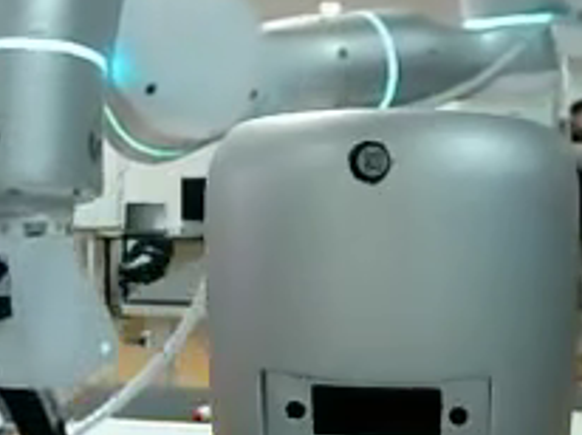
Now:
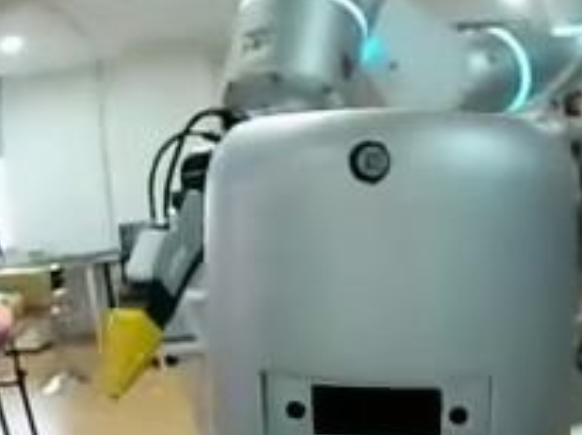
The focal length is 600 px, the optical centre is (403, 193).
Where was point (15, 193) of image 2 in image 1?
hidden
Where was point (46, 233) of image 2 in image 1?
hidden
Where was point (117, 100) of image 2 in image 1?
hidden
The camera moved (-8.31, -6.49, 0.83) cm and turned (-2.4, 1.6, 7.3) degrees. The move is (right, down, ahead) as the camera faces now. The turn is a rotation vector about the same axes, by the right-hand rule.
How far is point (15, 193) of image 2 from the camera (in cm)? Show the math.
Same point in image 1: hidden, so can't triangulate
Depth by eye ≈ 424.5 cm
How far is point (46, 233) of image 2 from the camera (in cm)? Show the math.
Same point in image 1: hidden, so can't triangulate
Depth by eye ≈ 429.8 cm
